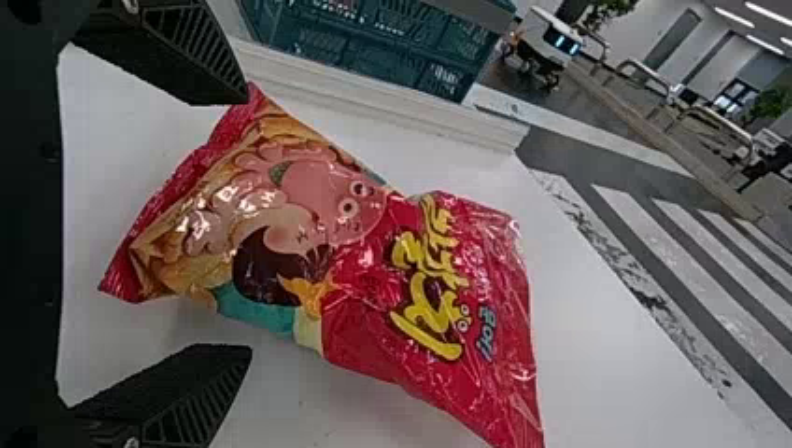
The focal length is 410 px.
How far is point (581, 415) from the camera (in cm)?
27.6
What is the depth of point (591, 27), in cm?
778.7
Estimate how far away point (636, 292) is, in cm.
217.2
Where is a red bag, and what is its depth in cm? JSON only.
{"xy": [378, 275], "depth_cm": 19.7}
